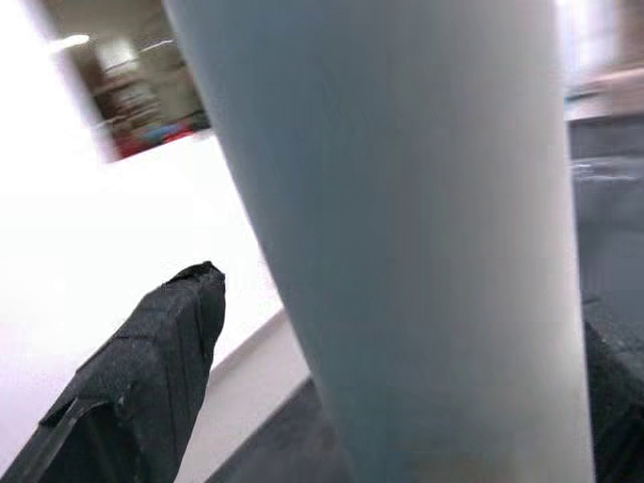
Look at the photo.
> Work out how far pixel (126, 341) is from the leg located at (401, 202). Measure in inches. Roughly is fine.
roughly 2 inches
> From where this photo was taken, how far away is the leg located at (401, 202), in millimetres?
I'd estimate 40 millimetres.
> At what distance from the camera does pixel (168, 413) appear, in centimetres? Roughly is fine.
Somewhere near 7 centimetres.
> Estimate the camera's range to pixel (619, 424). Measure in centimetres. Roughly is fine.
Looks like 6 centimetres.
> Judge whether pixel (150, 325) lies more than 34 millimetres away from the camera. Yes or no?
yes
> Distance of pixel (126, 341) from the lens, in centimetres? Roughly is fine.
7 centimetres, roughly.
